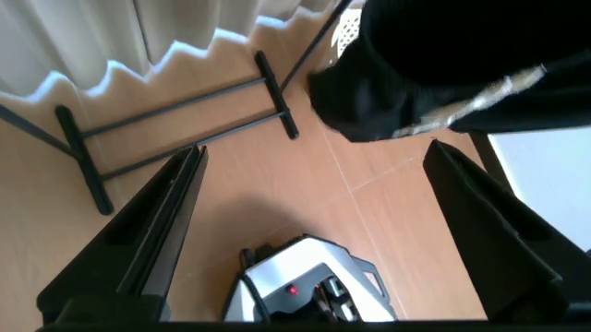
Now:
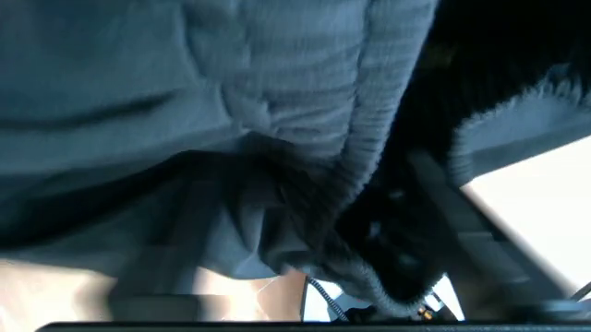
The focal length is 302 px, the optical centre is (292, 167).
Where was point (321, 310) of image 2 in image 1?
[248, 309]
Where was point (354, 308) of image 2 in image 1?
[280, 312]
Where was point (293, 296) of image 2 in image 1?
[208, 294]
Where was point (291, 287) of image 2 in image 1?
[209, 284]
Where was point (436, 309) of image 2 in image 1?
[351, 320]
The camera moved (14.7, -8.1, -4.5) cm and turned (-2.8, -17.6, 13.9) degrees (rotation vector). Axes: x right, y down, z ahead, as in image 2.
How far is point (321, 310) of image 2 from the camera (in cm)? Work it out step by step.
Same point in image 1: (248, 309)
Lens distortion: small
With the camera's turn undone = (248, 309) rotated by (2.8, 17.6, -13.9) degrees = (374, 289)
Parallax in x = 374 − 321 = 53 px
Pixels from centre = 374 − 292 = 82 px
Depth = (focal length × move right − pixels from centre × move ahead) / parallax = (302 × 14.7 − 82 × (-4.5)) / 53 = (4439.4 − (-369)) / 53 = 4808.4 / 53 = 90.7 cm
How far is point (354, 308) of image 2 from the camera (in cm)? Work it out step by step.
Same point in image 1: (280, 312)
Lens distortion: small
With the camera's turn undone = (280, 312) rotated by (2.8, 17.6, -13.9) degrees = (408, 289)
Parallax in x = 408 − 354 = 54 px
Pixels from centre = 408 − 292 = 116 px
Depth = (focal length × move right − pixels from centre × move ahead) / parallax = (302 × 14.7 − 116 × (-4.5)) / 54 = (4439.4 − (-522)) / 54 = 4961.4 / 54 = 91.9 cm
